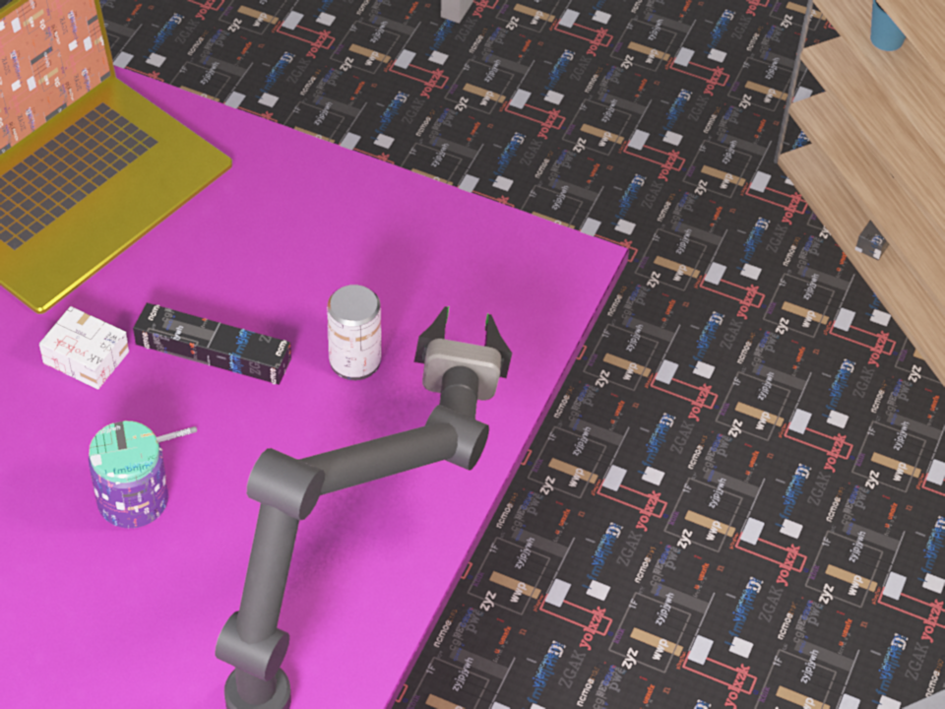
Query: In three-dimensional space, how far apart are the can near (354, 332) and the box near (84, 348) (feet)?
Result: ~1.1 ft.
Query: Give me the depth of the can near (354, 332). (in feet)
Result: ~8.5 ft.
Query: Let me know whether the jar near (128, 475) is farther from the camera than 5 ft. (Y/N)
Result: Y.
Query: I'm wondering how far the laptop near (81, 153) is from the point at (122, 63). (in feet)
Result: ~3.3 ft.
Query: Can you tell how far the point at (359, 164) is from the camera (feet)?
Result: ~9.6 ft.
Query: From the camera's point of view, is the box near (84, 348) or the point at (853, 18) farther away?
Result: The point at (853, 18).
